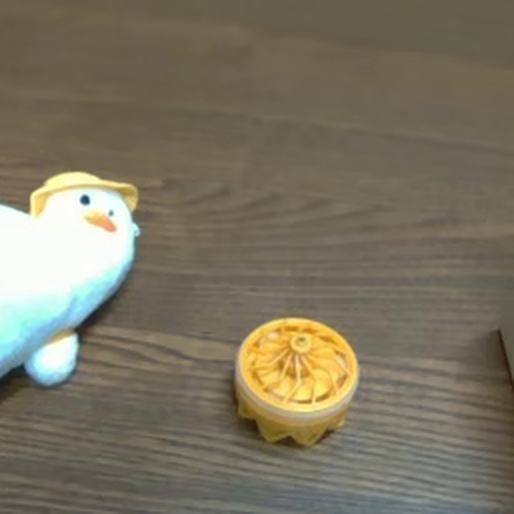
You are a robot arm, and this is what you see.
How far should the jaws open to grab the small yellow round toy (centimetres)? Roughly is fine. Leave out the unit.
5

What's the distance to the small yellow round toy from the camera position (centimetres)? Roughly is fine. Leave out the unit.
28

